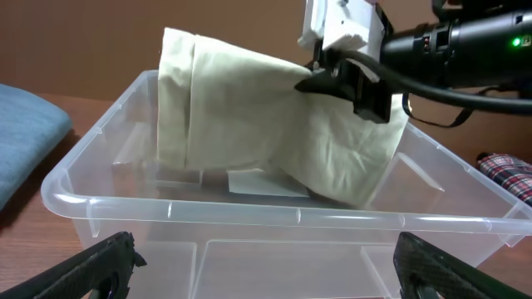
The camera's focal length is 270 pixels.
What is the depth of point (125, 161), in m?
0.281
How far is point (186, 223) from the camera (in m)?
0.174
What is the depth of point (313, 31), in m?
0.194
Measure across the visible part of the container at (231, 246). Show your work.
Actual span ≈ 37.0 cm
Opposite edges: (56, 166), (488, 256)
Apparent span = √((488 - 56)² + (256 - 166)²) = 441 px
